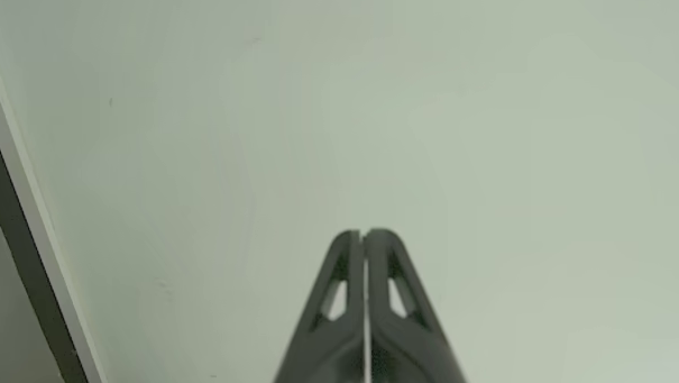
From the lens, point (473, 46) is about 604 mm away.
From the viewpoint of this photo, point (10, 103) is 668 mm away.
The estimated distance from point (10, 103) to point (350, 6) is 430 mm.
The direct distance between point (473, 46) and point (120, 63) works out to 400 mm.
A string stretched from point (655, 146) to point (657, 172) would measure 37 mm.
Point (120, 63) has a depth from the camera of 634 mm.
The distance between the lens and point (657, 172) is 668 mm.
